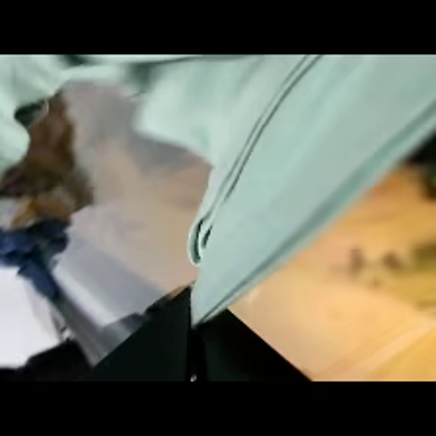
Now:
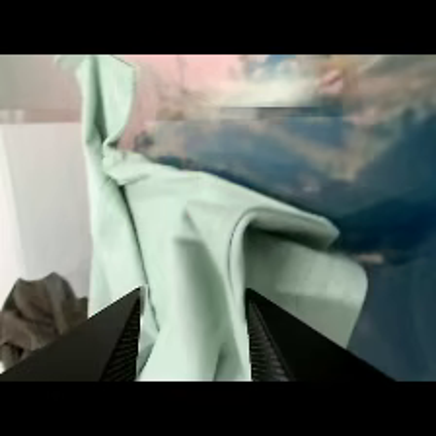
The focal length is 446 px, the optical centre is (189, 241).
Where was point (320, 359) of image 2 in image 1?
on the gripper
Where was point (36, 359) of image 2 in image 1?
on the gripper
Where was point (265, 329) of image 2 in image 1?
on the gripper
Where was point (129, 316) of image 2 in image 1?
on the gripper
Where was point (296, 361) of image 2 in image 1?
on the gripper
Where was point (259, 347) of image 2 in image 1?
on the gripper
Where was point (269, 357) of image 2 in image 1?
on the gripper
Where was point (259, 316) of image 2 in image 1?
on the gripper
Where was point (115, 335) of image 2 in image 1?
on the gripper
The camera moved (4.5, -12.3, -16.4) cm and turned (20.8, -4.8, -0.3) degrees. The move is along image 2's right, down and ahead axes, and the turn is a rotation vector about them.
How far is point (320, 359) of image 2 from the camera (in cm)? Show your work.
Match in image 1: it moves with the camera, so can't triangulate
Depth by eye ≈ 13.1 cm
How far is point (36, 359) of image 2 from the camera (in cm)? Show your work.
Match in image 1: it moves with the camera, so can't triangulate
Depth by eye ≈ 12.7 cm
